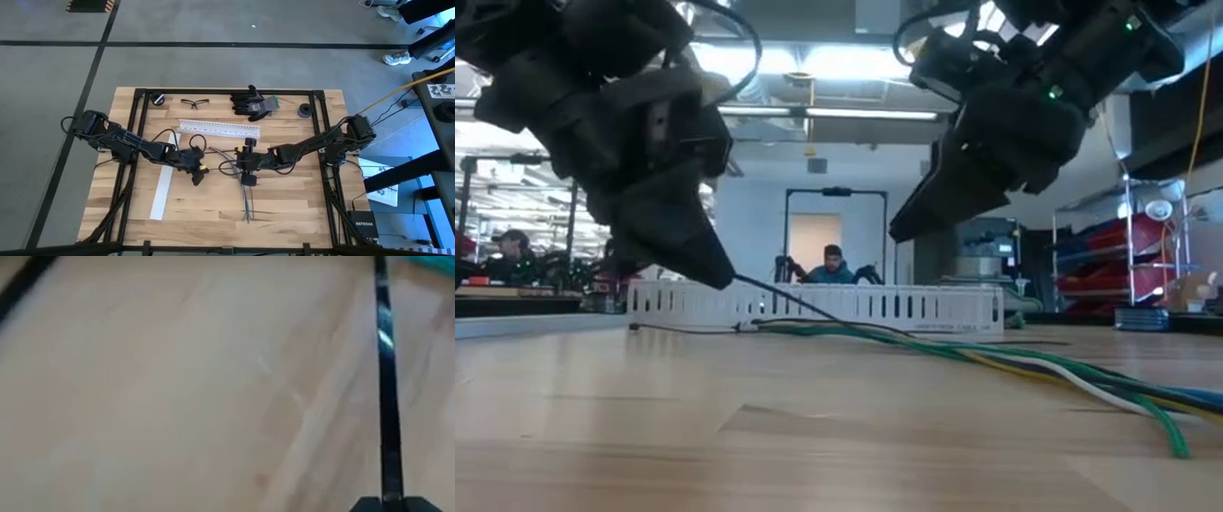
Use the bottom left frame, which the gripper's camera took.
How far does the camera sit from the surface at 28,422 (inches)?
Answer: Its depth is about 5.5 in.
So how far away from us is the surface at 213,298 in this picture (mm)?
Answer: Depth: 171 mm.
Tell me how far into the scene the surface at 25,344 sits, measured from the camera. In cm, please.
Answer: Around 14.6 cm.
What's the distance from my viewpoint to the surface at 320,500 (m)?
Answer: About 0.158 m.
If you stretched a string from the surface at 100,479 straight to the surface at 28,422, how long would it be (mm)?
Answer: Around 23 mm.
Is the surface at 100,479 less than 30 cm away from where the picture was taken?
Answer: Yes
